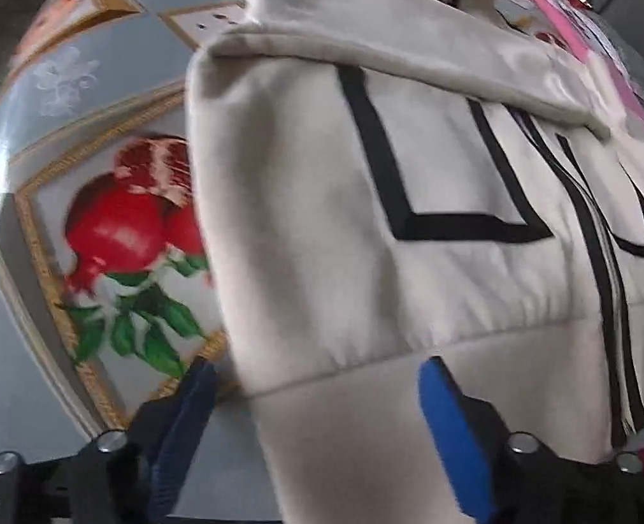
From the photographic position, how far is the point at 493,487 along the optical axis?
0.212ft

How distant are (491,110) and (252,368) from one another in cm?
24.8

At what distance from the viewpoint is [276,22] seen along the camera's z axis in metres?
0.194

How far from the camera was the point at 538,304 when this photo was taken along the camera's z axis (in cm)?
17.8

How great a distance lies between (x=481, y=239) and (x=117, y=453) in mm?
178

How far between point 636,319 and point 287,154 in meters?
0.278

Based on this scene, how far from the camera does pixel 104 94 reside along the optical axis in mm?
153

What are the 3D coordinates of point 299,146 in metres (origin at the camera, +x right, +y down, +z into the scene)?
(-0.010, -0.052, 0.171)

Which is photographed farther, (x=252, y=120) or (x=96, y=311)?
(x=252, y=120)

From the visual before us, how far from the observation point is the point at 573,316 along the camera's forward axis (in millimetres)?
196

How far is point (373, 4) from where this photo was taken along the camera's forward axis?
0.263 metres

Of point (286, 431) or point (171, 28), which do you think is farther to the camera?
point (171, 28)

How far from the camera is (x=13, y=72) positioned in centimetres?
15.7

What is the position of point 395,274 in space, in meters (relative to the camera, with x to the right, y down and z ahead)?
(0.030, 0.005, 0.157)

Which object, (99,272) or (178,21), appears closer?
(99,272)

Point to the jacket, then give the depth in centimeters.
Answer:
(376, 236), 16.2 centimeters

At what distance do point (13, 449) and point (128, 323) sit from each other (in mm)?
67

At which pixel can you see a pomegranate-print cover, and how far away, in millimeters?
[90, 224], 128 millimeters

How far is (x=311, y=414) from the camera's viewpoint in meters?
0.122
